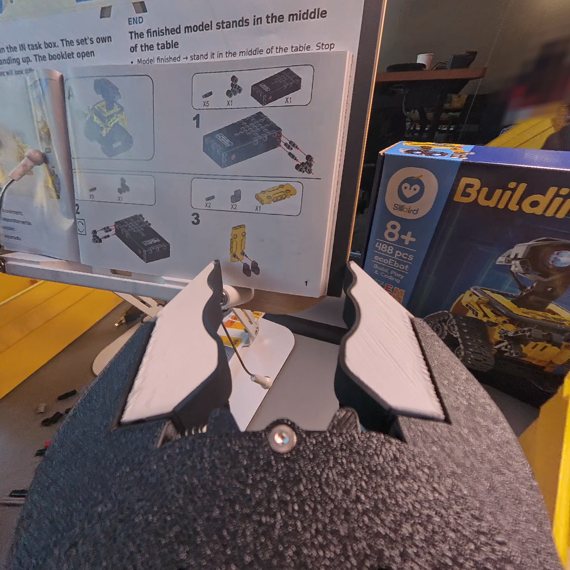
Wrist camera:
the spot at x=559, y=446 camera range: 5.5 inches.
lens-to-spot at x=381, y=16 distance: 4.5 inches.
camera-nearest of the spot at x=120, y=146 and the spot at x=296, y=153: The spot at x=296, y=153.
